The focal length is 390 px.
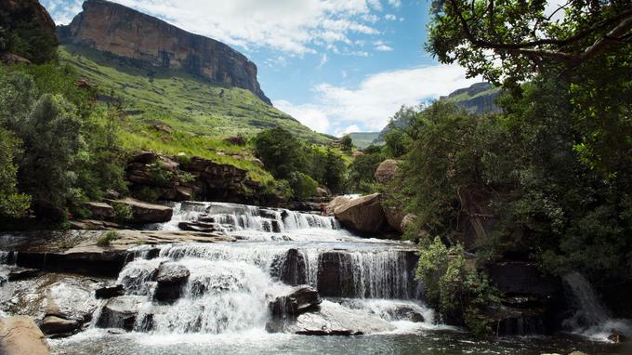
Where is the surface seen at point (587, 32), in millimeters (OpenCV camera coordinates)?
(3680, -1969, 5273)

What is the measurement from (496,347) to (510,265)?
213 inches

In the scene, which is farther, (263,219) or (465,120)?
(263,219)

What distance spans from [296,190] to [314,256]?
30904 mm

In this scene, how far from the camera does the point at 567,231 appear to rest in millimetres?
15586

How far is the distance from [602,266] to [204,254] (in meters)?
16.2

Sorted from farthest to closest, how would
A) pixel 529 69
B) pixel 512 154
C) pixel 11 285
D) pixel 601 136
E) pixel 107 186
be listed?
pixel 107 186 > pixel 512 154 > pixel 11 285 > pixel 529 69 > pixel 601 136

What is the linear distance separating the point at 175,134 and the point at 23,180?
80.5 ft

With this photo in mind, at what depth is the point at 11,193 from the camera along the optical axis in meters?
17.7

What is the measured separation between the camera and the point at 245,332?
14.3m

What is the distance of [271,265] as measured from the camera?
18078mm

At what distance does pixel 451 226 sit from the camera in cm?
2227

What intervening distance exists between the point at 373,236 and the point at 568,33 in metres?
26.1

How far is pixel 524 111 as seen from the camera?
59.0 feet

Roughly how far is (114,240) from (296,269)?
883 cm

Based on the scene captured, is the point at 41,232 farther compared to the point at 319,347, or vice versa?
the point at 41,232

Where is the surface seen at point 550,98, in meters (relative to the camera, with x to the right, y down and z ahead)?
(9.98, -3.34, 16.56)

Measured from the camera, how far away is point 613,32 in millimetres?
5152

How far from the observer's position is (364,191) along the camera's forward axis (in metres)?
52.5

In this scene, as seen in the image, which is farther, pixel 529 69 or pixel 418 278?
pixel 418 278

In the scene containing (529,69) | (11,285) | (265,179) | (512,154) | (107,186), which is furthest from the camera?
(265,179)

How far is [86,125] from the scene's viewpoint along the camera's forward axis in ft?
90.0

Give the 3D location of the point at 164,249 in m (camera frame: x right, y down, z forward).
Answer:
(-7.05, 3.34, 18.06)
